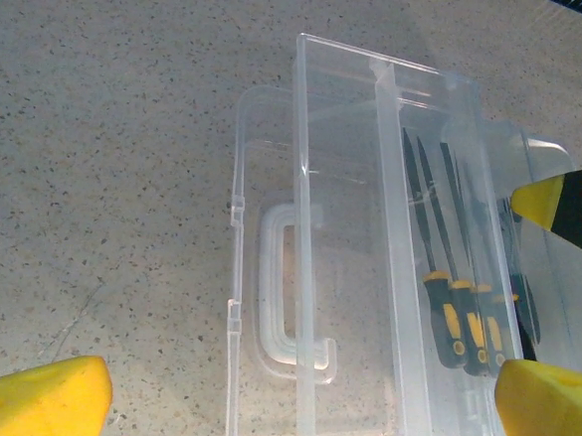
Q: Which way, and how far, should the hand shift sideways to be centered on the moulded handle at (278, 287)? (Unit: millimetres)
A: About 19 millimetres left, I think.
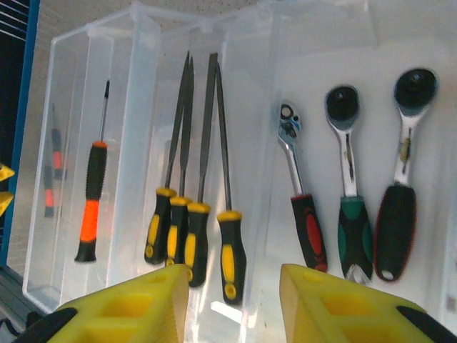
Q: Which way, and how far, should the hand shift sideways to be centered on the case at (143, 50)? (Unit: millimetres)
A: About 60 millimetres left, I think.
